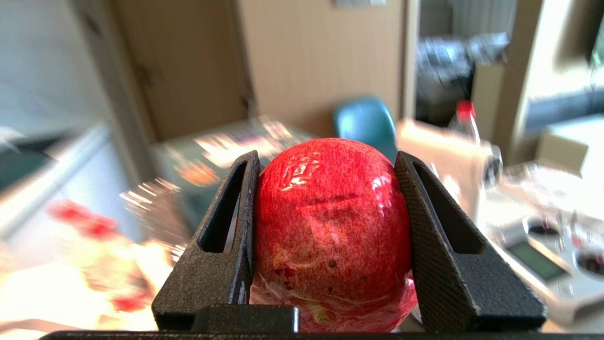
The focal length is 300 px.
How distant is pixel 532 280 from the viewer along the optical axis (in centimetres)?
42.5

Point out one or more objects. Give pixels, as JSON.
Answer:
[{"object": "glossy red fruit", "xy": [330, 227]}, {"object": "red-capped bottle", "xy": [465, 121]}, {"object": "teal chair", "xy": [365, 121]}]
